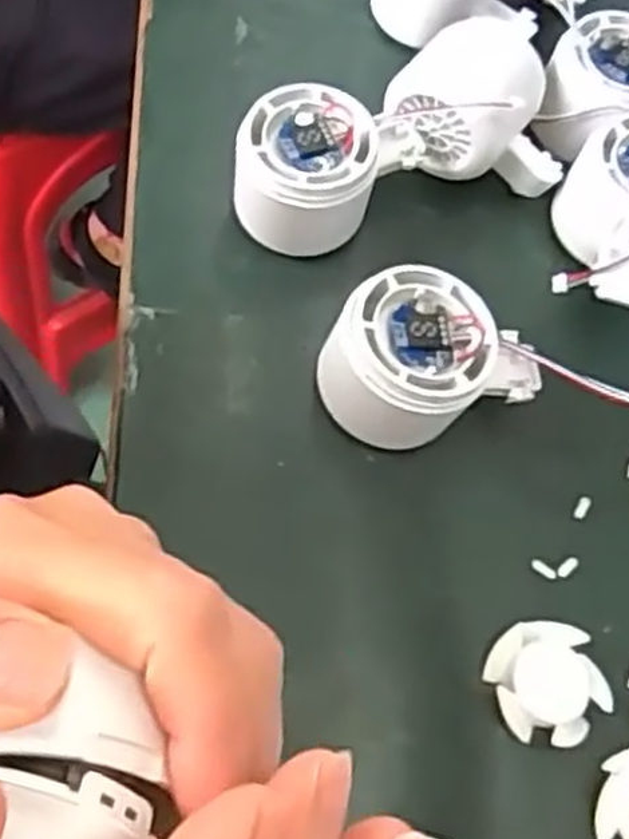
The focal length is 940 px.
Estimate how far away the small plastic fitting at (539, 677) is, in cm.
33.4
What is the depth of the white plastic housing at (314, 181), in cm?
40.3
